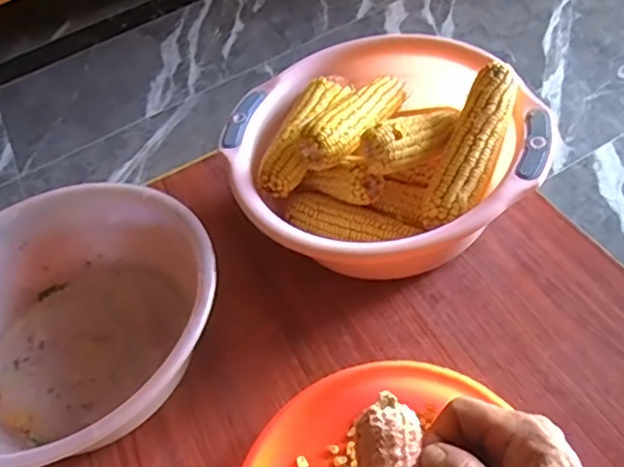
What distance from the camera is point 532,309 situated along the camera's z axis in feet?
1.72

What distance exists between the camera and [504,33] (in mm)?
1594

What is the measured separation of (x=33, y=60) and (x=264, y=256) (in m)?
1.57

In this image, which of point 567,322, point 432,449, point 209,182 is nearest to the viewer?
point 432,449

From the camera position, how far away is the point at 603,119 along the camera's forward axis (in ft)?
4.54

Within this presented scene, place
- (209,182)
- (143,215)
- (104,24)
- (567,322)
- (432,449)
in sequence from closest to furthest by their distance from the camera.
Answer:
1. (432,449)
2. (567,322)
3. (143,215)
4. (209,182)
5. (104,24)

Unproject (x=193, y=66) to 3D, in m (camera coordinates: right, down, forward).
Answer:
(-0.336, -0.478, 1.695)

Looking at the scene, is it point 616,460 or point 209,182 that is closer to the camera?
point 616,460

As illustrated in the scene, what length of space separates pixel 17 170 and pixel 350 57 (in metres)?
1.14

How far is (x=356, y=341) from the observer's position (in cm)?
54.0

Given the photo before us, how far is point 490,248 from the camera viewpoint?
57.3 cm

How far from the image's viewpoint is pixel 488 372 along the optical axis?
495mm

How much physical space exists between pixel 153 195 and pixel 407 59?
30.0 centimetres

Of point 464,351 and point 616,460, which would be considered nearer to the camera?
point 616,460

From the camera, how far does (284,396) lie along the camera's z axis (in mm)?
518

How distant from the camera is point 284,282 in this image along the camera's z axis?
1.941 feet

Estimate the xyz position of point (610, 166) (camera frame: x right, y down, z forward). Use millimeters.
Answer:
(655, -148, 1257)

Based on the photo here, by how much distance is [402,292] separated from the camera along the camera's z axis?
1.847 feet

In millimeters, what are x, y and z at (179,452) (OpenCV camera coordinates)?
(-112, 185, 502)

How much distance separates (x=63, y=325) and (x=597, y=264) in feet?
1.71

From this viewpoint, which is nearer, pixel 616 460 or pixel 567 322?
pixel 616 460

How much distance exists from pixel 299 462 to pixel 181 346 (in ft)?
0.44

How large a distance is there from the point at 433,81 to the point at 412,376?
12.50 inches
